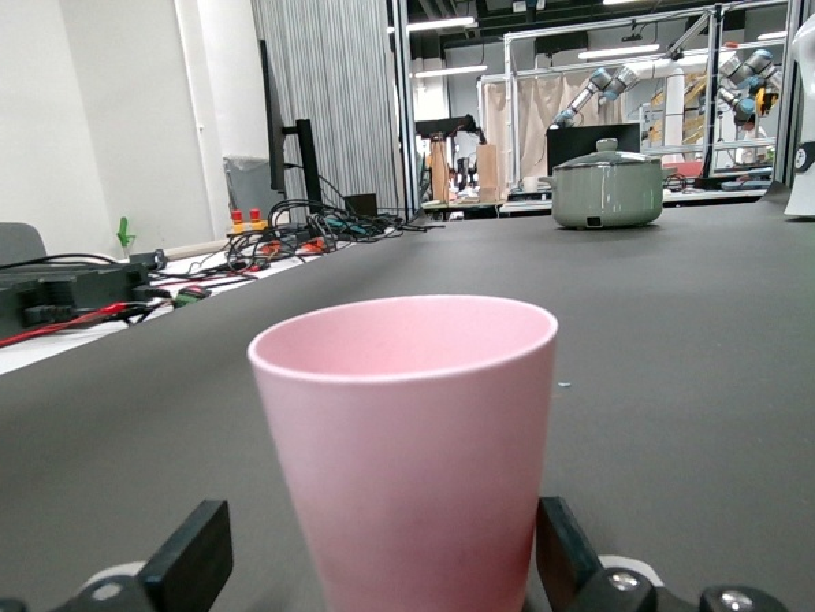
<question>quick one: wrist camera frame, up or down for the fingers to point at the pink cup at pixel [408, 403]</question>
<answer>Up.</answer>
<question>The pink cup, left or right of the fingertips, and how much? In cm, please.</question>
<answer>Right by 0.8 centimeters.</answer>
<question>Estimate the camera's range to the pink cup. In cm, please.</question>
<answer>9.8 centimeters.</answer>
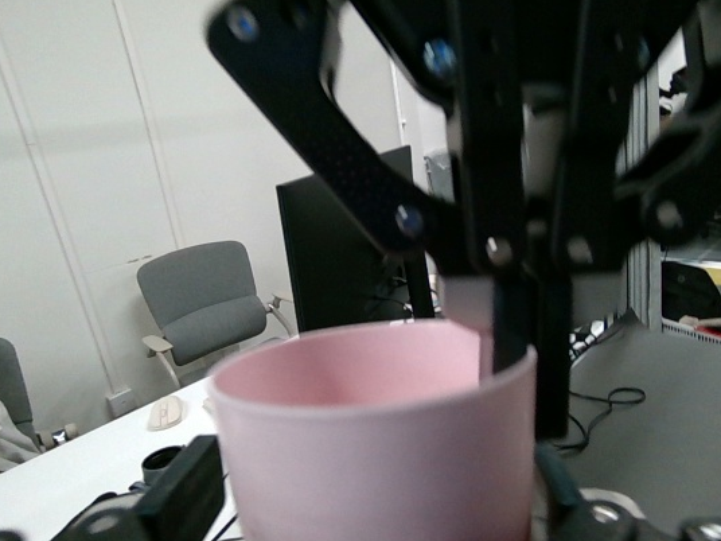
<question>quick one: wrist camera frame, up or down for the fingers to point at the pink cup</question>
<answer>Up.</answer>
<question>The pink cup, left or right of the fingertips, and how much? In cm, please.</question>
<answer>Right by 0.5 centimeters.</answer>
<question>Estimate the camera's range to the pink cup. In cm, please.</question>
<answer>9.7 centimeters.</answer>
